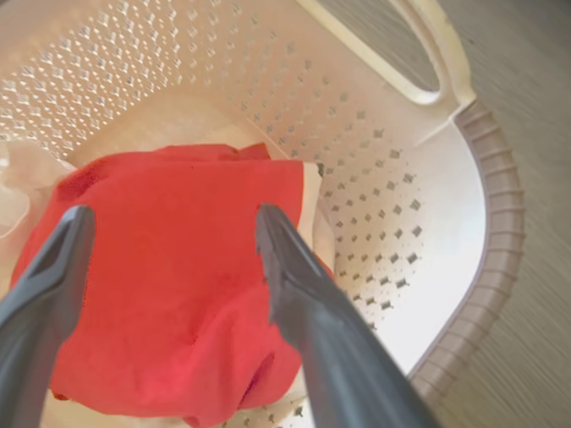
What's the spatial distance between the spot at (218, 258) and the red clothing at (172, 315)? Measure in cm.
3.8

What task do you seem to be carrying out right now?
I seem to be handling laundry, either picking fabric out of a basket or placing it in.

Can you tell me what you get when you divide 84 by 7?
Dividing 84 by 7 gives 12.

From the camera, how far is the red clothing at (172, 315)? Measure in cm.
21.5

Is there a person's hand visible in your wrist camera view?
No, there is no person's hand in view.

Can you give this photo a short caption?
Gripper over red fabric in a basket

